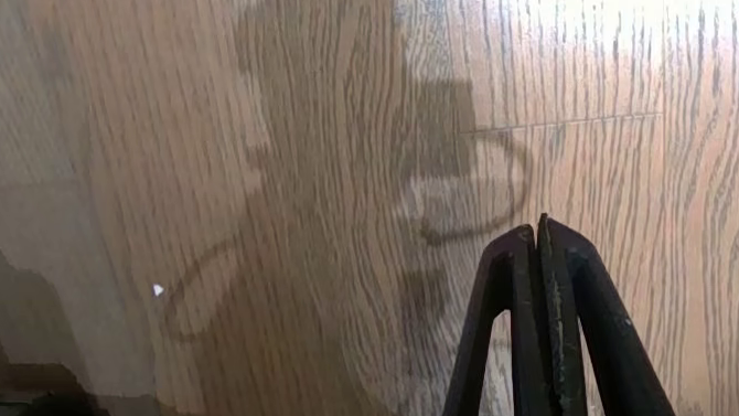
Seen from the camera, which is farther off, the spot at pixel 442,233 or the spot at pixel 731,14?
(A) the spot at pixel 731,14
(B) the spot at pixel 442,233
(B)
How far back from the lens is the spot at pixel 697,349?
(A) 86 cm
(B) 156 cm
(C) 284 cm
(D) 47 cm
(D)
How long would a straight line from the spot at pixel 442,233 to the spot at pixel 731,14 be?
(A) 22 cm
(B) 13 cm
(A)
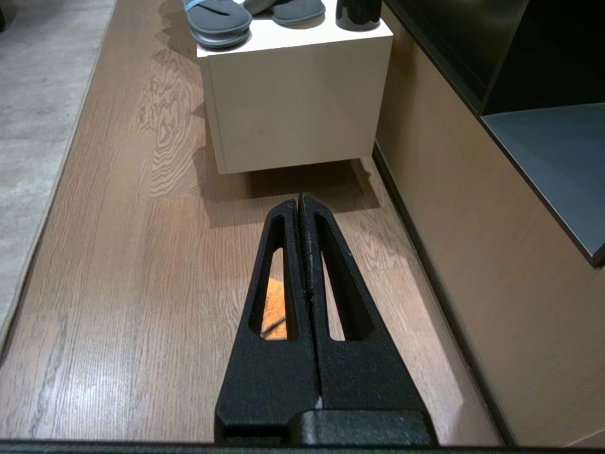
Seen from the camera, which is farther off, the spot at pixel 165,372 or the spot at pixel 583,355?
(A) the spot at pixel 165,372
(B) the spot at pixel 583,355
(A)
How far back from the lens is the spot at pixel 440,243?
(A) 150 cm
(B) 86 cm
(B)
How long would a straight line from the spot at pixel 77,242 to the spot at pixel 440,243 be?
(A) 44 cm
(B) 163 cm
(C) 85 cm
(C)
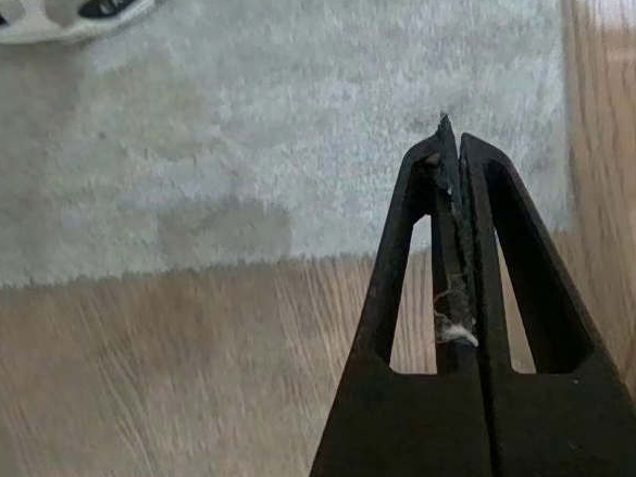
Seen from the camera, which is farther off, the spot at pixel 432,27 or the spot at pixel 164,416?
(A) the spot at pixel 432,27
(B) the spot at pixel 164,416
(B)
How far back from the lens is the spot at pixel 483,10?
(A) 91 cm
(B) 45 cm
(B)
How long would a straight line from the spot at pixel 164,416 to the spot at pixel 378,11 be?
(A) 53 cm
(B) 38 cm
(B)
